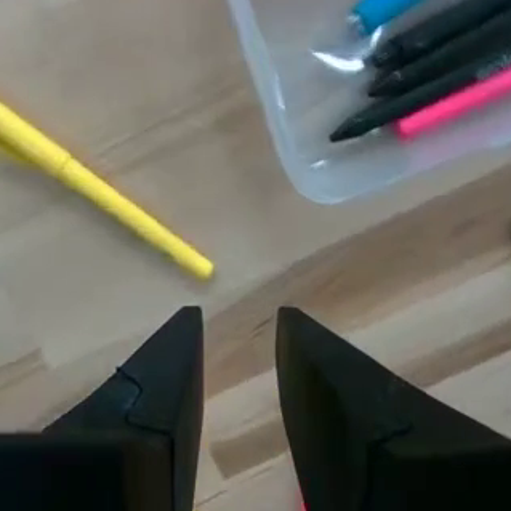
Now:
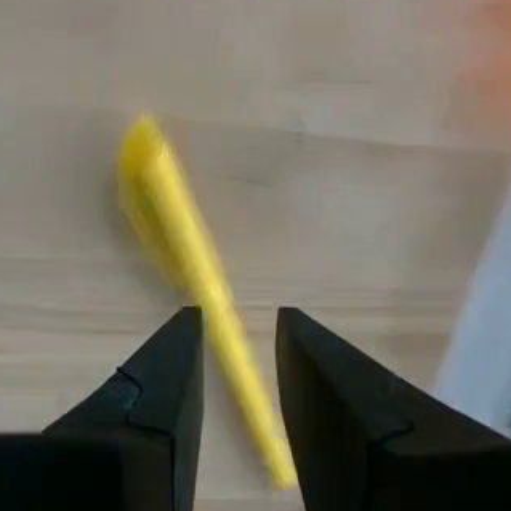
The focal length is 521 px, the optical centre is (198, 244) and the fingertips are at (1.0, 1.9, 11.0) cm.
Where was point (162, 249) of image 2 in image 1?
out of view
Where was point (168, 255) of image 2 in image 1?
[10, 147]
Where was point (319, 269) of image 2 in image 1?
[127, 103]
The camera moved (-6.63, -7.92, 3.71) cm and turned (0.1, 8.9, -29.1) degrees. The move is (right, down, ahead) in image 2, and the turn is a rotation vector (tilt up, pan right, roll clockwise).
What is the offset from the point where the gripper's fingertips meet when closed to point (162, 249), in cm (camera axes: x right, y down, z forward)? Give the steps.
In image 1: out of view, so can't triangulate
Depth by eye ≈ 15.5 cm
Right of the camera = (x - centre x) × depth / focal length = (162 - 198) × 15.5 / 521 = -1.1 cm
Down from the camera = (y - centre y) × depth / focal length = (249 - 244) × 15.5 / 521 = 0.1 cm
From the fingertips = (right, down, depth) - fingertips = (-1.1, 0.1, 15.5) - (1.0, 1.9, 11.0) = (-2.1, -1.8, 4.5) cm
If I closed now, would that point be between the fingertips? no
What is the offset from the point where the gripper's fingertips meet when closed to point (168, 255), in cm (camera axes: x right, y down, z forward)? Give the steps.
In image 1: (10, 147)
Lens distortion: small
With the camera's turn undone = (10, 147) rotated by (-0.1, -8.9, 29.1) degrees = (-6, 37)
Disparity in y = 37 - 255 = -218 px
Pixels from centre = 37 - 244 = -207 px
Depth = (focal length × move down - pixels from centre × move ahead) / disparity = (521 × (-7.92) - (-207) × 3.71) / (-218) = (-4126.32 - (-767.97)) / (-218) = -3358.35 / (-218) = 15.4 cm
Right of the camera = (x - centre x) × depth / focal length = (168 - 198) × 15.4 / 521 = -0.9 cm
Down from the camera = (y - centre y) × depth / focal length = (255 - 244) × 15.4 / 521 = 0.3 cm
From the fingertips = (right, down, depth) - fingertips = (-0.9, 0.3, 15.4) - (1.0, 1.9, 11.0) = (-1.9, -1.6, 4.4) cm
If I closed now, would that point be between the fingertips? no
